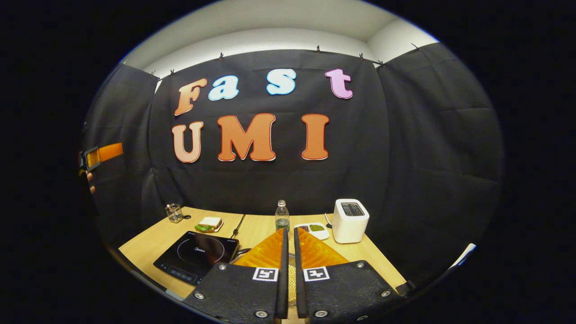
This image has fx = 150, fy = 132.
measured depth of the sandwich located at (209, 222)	55.5 cm
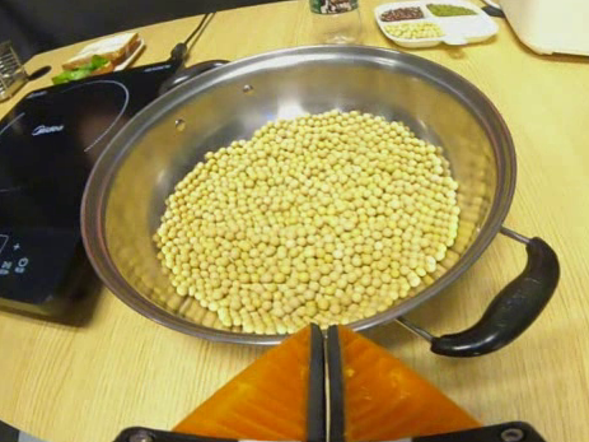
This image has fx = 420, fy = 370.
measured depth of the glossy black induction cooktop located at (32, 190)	27.1 cm
